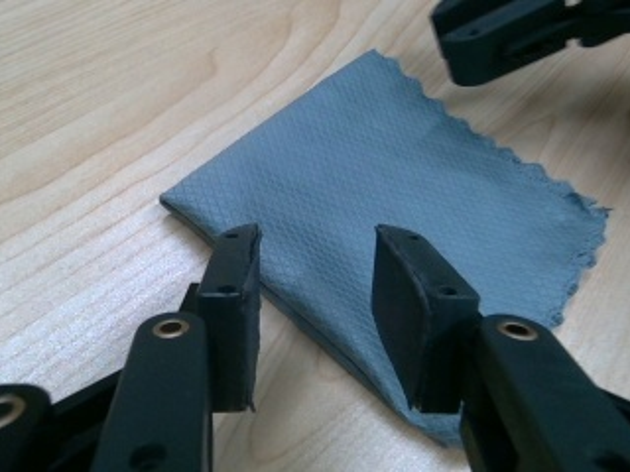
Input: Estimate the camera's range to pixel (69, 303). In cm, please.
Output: 12.0 centimeters
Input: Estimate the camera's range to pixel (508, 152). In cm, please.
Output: 18.9 centimeters
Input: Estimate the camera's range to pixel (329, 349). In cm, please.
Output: 12.9 centimeters
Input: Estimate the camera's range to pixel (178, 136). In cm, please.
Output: 15.9 centimeters
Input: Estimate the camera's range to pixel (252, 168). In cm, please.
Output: 15.0 centimeters
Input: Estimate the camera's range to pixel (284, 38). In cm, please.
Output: 20.3 centimeters
